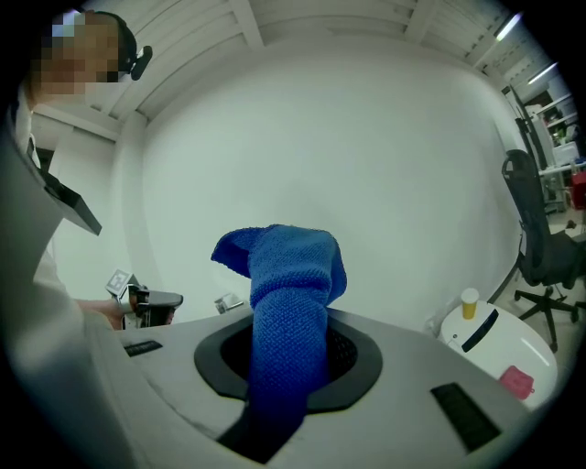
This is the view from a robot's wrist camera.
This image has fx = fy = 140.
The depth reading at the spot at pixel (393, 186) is 26.0 inches.
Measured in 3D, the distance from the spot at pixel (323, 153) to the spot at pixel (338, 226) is 16.3 inches.
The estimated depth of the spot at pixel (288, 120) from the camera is 27.9 inches.
